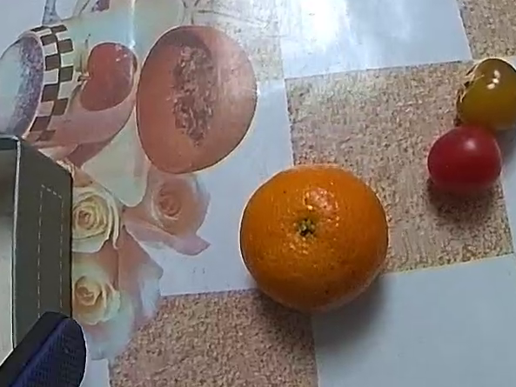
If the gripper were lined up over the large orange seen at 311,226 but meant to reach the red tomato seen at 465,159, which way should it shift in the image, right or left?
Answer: right
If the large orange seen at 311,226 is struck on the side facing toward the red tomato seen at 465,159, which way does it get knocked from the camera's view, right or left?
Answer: left
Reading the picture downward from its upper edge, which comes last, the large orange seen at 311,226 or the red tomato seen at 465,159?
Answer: the large orange
